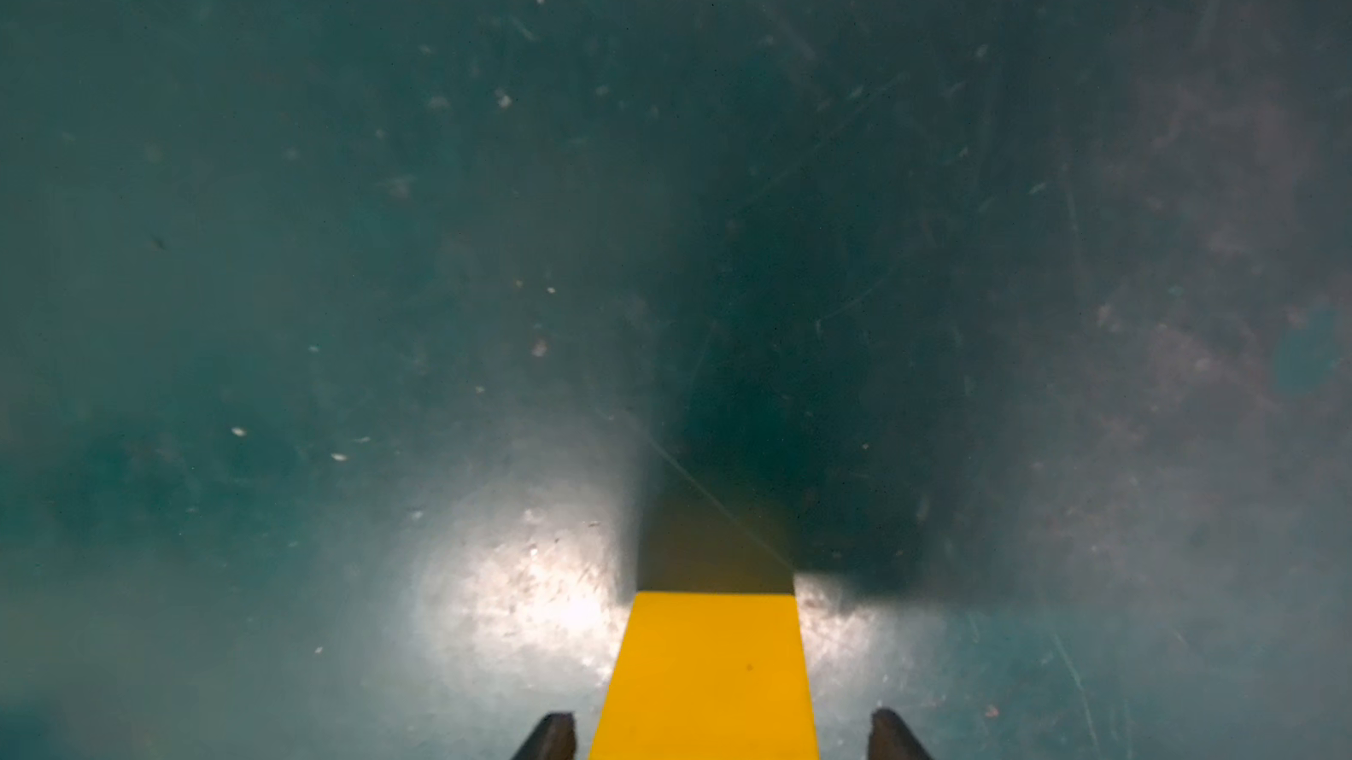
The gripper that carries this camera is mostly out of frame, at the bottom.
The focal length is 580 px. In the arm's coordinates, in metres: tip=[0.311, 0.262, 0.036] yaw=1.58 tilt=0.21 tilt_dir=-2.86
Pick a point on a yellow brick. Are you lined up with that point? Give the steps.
Yellow brick: at (711, 675)
Where the gripper would land: (703, 752)
Error right in the picture ≈ 0.001 m
Error up in the picture ≈ 0.014 m
Picture right, in the arm's axes = (cos(yaw), sin(yaw)) = (cos(1.58), sin(1.58)) = (-0.009, 1.000)
Picture up, in the arm's axes = (-sin(yaw), cos(yaw)) = (-1.000, -0.009)
Move = error right × picture right + error up × picture up = 0.001 × (-0.009, 1.000) + 0.014 × (-1.000, -0.009) = (-0.014, 0.001) m
Goal = tip + move = (0.311, 0.262) + (-0.014, 0.001) = (0.297, 0.263) m
Length of the move = √((-0.014)² + 0.001²) = 0.014 m
Lined up (within 0.02 m)? 0.014 < 0.02, so yes
